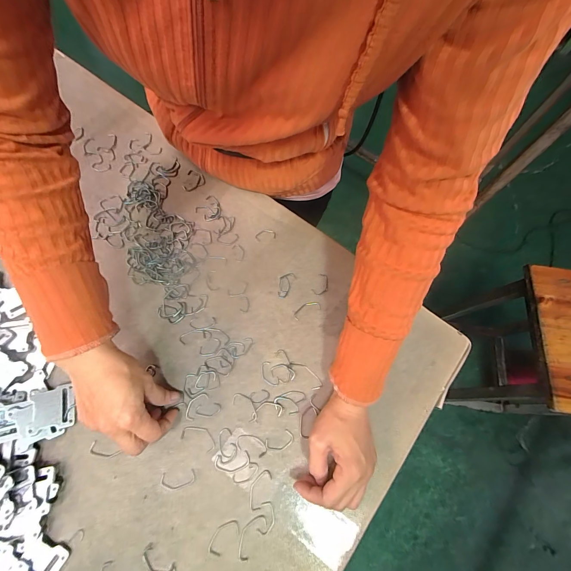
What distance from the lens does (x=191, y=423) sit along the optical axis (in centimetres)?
34.4

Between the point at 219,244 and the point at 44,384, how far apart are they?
283 millimetres

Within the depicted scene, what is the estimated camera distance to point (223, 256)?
425mm

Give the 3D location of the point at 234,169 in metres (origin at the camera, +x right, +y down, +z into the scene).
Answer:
(-0.073, -0.166, 0.403)

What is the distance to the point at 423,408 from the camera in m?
0.357

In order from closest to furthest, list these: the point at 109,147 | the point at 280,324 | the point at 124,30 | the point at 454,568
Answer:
the point at 124,30
the point at 280,324
the point at 109,147
the point at 454,568

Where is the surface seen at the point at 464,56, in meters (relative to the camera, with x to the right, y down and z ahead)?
(0.104, -0.133, 0.164)

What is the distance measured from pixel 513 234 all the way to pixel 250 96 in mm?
1798

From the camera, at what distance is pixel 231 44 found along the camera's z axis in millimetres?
180

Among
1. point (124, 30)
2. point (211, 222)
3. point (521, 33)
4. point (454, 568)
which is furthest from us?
point (454, 568)

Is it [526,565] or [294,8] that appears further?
[526,565]

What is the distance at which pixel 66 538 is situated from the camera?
30.1cm

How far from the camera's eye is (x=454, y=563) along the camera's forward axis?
966mm

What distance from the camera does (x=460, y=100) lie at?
0.572 feet

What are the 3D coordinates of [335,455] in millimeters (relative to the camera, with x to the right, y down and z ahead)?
(51, 176, 292)

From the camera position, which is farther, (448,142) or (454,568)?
(454,568)

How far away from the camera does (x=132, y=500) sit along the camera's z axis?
0.315 metres

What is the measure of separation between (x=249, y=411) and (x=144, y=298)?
0.691 feet

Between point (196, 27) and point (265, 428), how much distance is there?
1.222 ft

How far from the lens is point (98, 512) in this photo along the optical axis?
31.0cm

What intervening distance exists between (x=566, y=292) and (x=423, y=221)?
607mm

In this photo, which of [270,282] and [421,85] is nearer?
[421,85]

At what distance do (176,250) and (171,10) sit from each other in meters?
0.298
